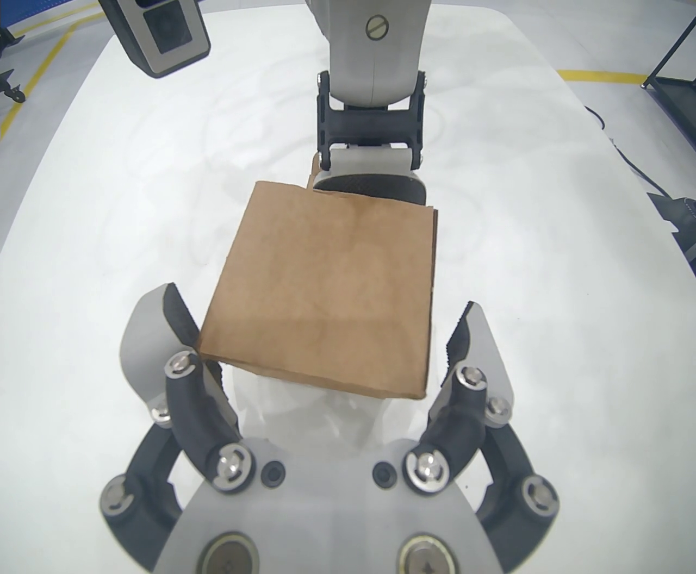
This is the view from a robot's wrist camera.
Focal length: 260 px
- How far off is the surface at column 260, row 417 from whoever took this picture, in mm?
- roughly 155 mm
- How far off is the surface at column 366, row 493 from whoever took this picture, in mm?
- roughly 53 mm
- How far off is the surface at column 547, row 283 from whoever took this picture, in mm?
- roughly 189 mm
